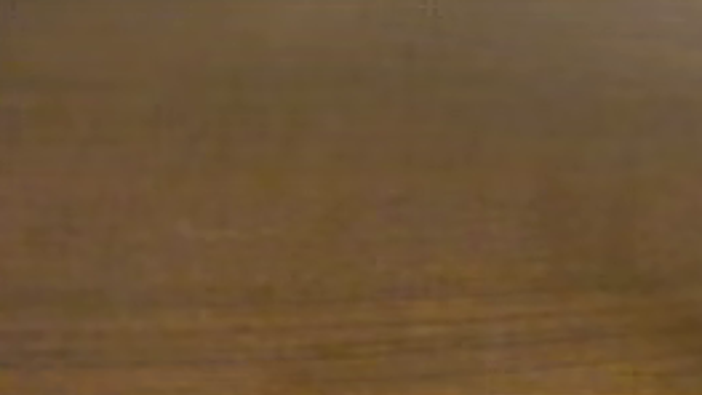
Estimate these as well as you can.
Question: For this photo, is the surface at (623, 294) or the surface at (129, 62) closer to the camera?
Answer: The surface at (623, 294).

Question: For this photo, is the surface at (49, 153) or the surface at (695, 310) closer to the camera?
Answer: The surface at (695, 310).

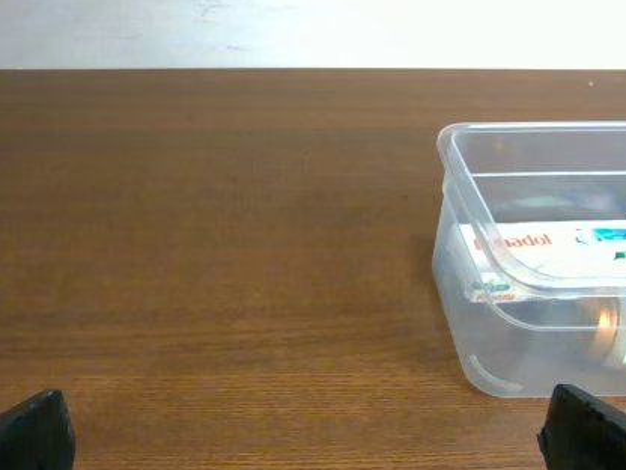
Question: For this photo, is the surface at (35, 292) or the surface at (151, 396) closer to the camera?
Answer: The surface at (151, 396).

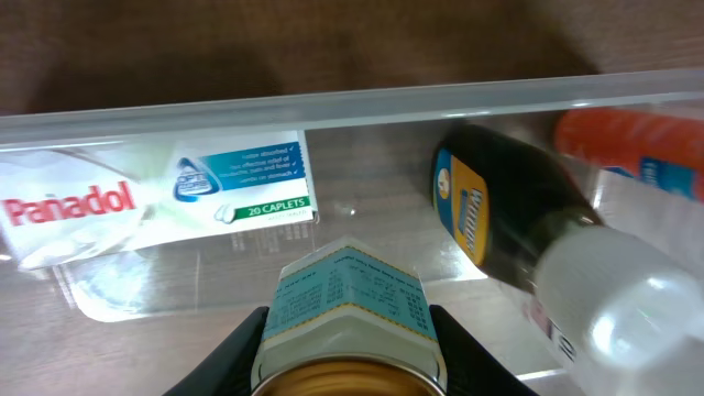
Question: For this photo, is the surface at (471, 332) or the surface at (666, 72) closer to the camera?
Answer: The surface at (666, 72).

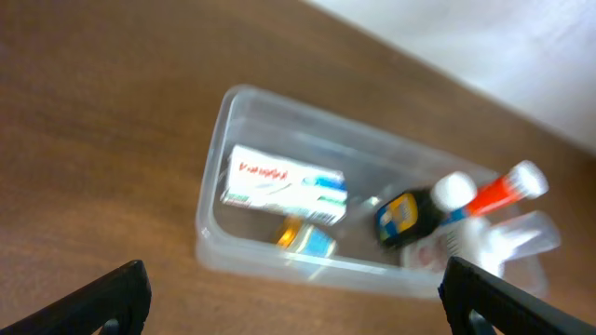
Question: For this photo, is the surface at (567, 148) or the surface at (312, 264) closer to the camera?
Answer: The surface at (312, 264).

